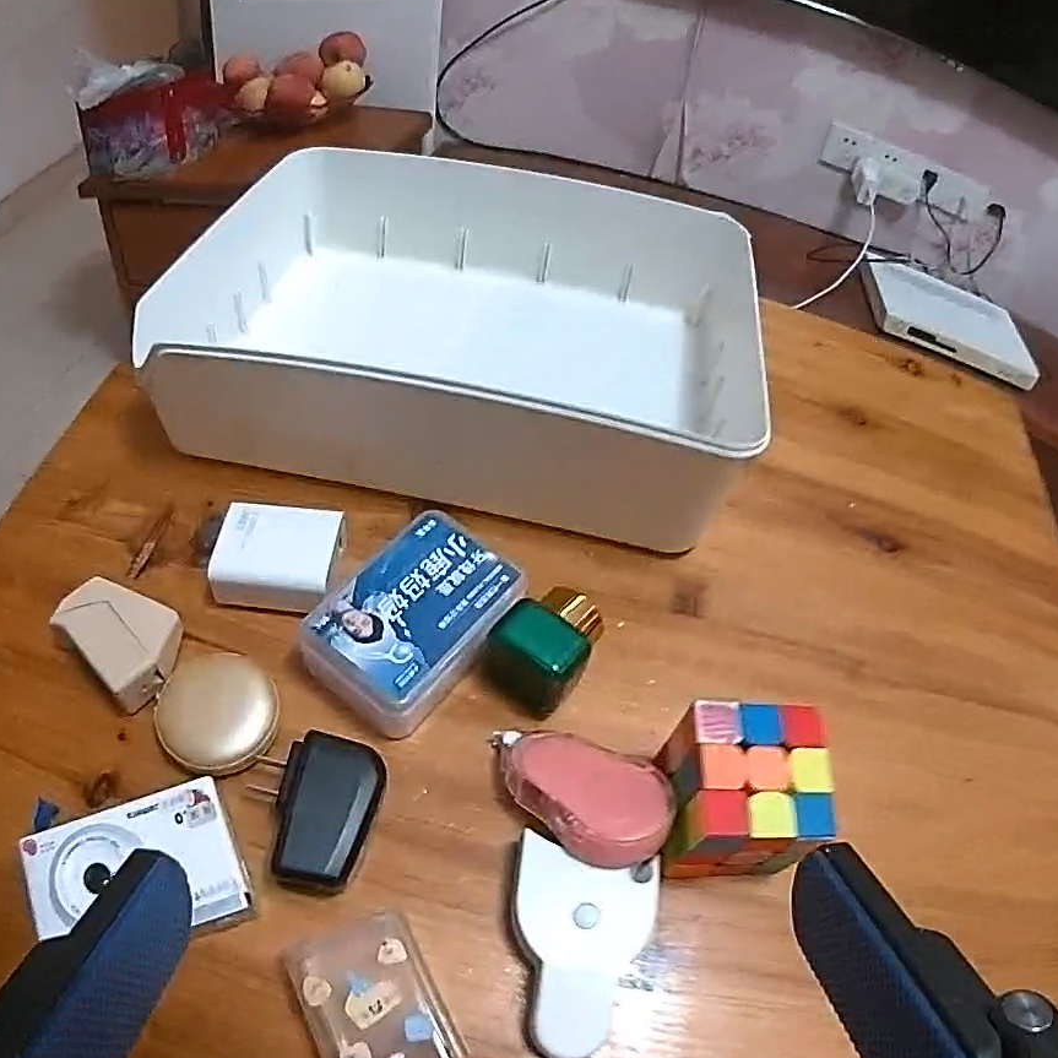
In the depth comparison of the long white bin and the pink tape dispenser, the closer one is the pink tape dispenser.
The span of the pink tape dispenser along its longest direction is 69 millimeters.
